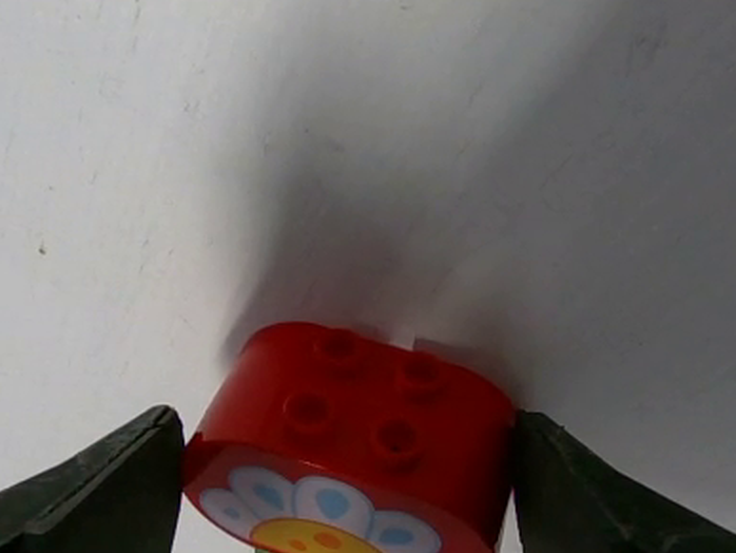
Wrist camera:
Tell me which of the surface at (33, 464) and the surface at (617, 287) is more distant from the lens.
surface at (33, 464)

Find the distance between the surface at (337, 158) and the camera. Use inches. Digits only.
4.9

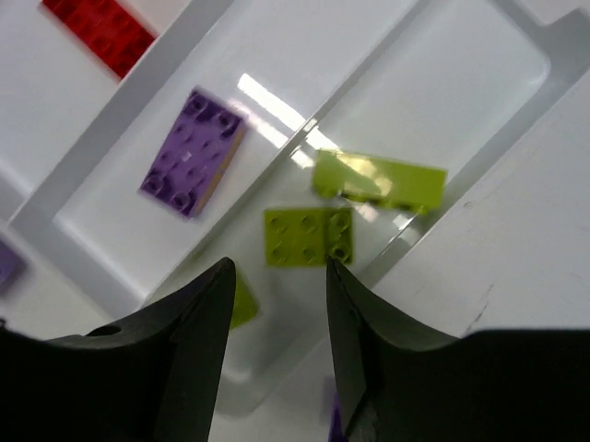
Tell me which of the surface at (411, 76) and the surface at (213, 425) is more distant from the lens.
surface at (213, 425)

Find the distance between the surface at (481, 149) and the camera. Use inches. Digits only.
7.8

